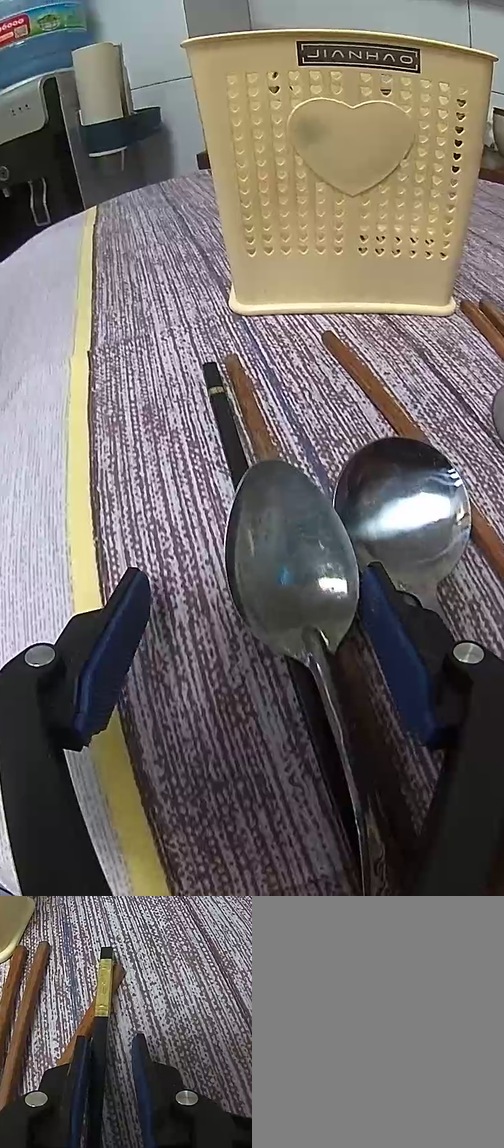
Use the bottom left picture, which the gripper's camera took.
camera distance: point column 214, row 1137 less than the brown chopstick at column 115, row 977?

Yes.

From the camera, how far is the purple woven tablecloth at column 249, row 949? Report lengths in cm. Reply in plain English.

Measured from the camera, the purple woven tablecloth at column 249, row 949 is 15.5 cm away.

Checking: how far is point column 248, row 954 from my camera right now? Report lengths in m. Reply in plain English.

Point column 248, row 954 sits 0.153 m from the camera.

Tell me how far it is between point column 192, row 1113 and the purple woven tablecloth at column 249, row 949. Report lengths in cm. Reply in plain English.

The direct distance between point column 192, row 1113 and the purple woven tablecloth at column 249, row 949 works out to 11.7 cm.

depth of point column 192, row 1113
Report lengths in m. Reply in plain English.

The estimated depth of point column 192, row 1113 from the camera is 0.075 m.

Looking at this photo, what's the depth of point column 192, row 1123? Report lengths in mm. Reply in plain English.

The camera sees point column 192, row 1123 at a depth of 73 mm.

